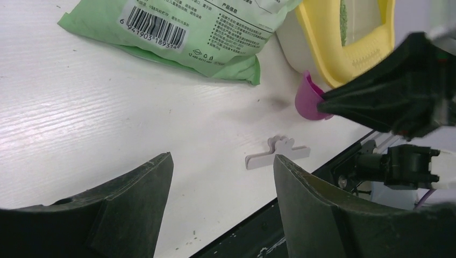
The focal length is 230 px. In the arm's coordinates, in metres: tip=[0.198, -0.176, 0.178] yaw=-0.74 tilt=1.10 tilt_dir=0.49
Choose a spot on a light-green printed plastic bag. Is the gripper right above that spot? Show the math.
Light-green printed plastic bag: pixel (203, 36)
Going straight down, the gripper lands at: (152, 157)
Gap right in the picture ≈ 0.033 m
Gap up in the picture ≈ 0.139 m
Picture right, in the arm's axes = (cos(yaw), sin(yaw)) = (cos(-0.74), sin(-0.74)) = (0.738, -0.674)
Picture up, in the arm's axes = (-sin(yaw), cos(yaw)) = (0.674, 0.738)
Move = gap right × picture right + gap up × picture up = 0.033 × (0.738, -0.674) + 0.139 × (0.674, 0.738) = (0.118, 0.080) m
Goal = tip + move = (0.198, -0.176) + (0.118, 0.080) = (0.316, -0.096) m
Length of the move = √(0.118² + 0.080²) = 0.143 m
Lined up (within 0.02 m)? 0.143 ≥ 0.02, so no
